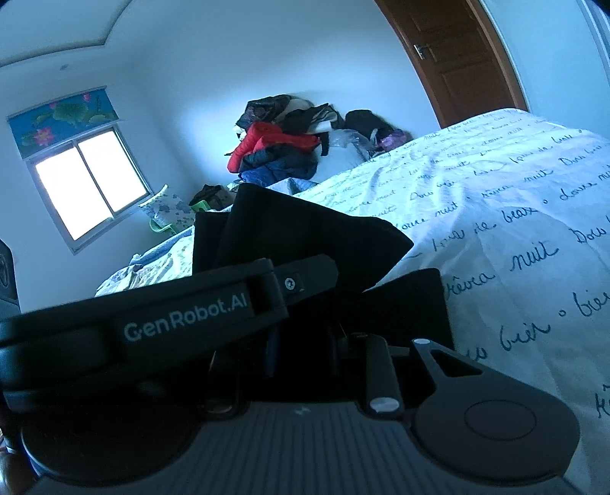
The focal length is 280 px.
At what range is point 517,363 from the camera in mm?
117

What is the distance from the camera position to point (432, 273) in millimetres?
214

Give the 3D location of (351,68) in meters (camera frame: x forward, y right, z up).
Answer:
(1.973, 0.394, 1.558)

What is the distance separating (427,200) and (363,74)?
2211mm

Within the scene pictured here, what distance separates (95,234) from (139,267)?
3.913 ft

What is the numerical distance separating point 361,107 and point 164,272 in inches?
81.91

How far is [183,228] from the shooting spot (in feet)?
7.944

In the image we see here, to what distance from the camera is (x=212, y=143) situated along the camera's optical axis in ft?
8.865

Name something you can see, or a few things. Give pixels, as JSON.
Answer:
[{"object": "bright window", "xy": [88, 182]}, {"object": "pants", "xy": [305, 232]}]

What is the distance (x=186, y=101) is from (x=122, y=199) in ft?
3.963

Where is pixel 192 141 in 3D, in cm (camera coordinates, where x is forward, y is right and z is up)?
(274.6, -121.6, 123.5)

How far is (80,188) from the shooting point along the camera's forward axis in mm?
1942

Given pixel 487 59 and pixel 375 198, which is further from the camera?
pixel 487 59

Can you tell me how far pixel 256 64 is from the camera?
213.2 centimetres

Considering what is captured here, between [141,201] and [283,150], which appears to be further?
[141,201]

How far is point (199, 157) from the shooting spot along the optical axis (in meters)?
2.822

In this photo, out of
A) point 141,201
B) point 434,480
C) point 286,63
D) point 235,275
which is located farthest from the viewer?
point 141,201

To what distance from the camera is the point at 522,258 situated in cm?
17.0
